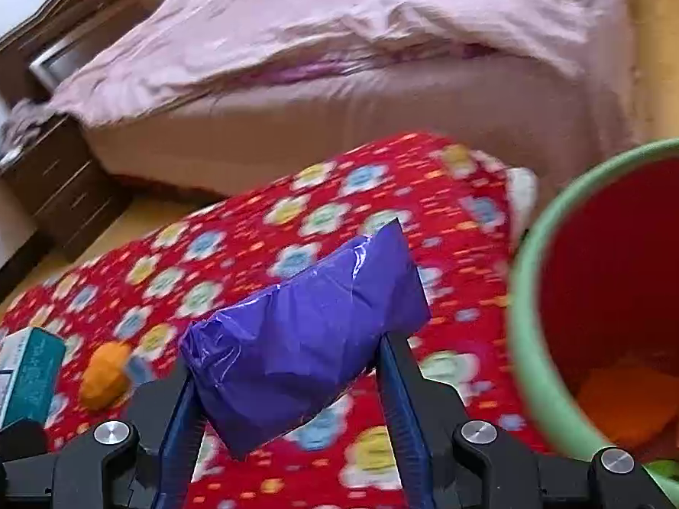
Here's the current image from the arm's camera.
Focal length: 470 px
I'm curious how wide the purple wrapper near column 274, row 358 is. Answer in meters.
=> about 0.029 meters
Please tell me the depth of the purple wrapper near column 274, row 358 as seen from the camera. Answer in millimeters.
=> about 99 millimeters
